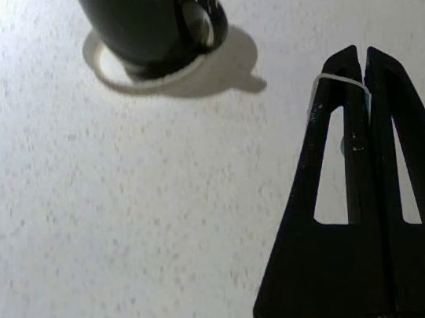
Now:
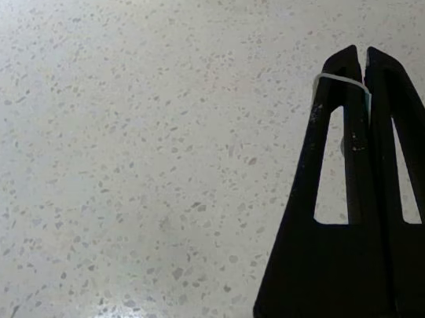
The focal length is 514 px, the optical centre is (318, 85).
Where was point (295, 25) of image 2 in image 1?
[294, 130]
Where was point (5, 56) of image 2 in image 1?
out of view
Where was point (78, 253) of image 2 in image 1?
out of view
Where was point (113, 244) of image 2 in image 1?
out of view
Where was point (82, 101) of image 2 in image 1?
[79, 229]
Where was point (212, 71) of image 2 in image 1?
[212, 186]
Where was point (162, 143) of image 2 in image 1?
[163, 272]
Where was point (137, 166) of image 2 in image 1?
[138, 300]
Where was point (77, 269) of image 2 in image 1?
out of view
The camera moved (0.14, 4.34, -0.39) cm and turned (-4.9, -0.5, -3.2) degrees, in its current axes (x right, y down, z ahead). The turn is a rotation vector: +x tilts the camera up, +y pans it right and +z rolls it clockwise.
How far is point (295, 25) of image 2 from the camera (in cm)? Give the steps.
Same point in image 1: (294, 130)
Lens distortion: small
Without the rotation = (294, 130) rotated by (4.9, 0.5, 3.2) degrees = (297, 85)
Shift in y = 85 - 25 = 60 px
Pixels from centre = 85 - 85 = 0 px
Depth = (focal length * move down - pixels from centre * move ahead) / shift = (514 * 4.34 - 0 * (-0.39)) / 60 = (2230.76 - 0) / 60 = 2230.76 / 60 = 37.2 cm
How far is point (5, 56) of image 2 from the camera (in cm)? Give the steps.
Same point in image 1: out of view, so can't triangulate
Estimated depth: about 34.7 cm
